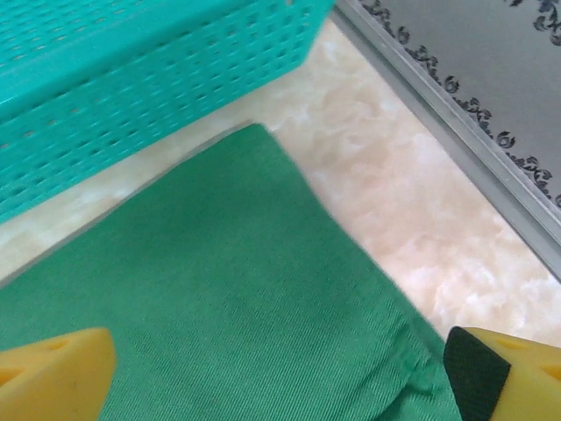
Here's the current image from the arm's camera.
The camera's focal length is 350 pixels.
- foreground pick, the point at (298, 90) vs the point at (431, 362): the point at (431, 362)
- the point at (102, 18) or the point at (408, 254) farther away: the point at (102, 18)
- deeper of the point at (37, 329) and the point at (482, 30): the point at (482, 30)
